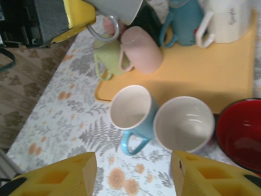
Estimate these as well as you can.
For the green mug located at (108, 61), what's the left/right correction for the gripper?
My estimate is 6.1cm to the left.
For the pink mug located at (140, 49), what's the left/right correction for the gripper?
My estimate is 2.2cm to the right.
For the teal mug located at (185, 18), what's the left/right correction for the gripper?
My estimate is 11.8cm to the right.
The pink mug located at (140, 49): how far above or below the gripper axis, as the wrist camera sees it?
Nudge it 1.9cm up.
